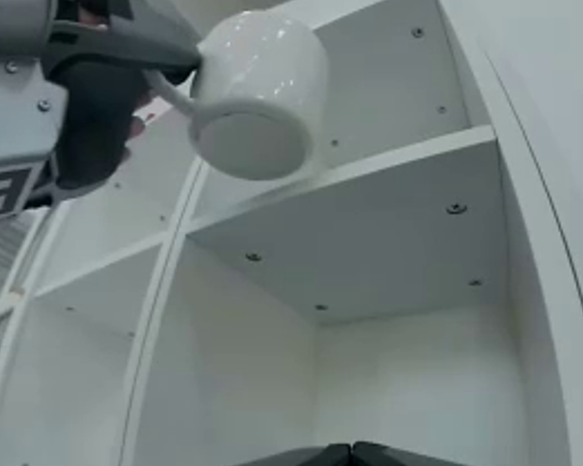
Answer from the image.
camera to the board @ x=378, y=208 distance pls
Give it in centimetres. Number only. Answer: 24.1
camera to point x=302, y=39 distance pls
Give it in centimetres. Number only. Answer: 22.7
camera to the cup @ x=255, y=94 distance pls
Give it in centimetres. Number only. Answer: 20.2
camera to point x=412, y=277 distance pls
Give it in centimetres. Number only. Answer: 32.0
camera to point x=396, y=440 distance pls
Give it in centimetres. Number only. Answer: 31.8
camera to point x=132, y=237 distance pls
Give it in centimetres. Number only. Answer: 72.5
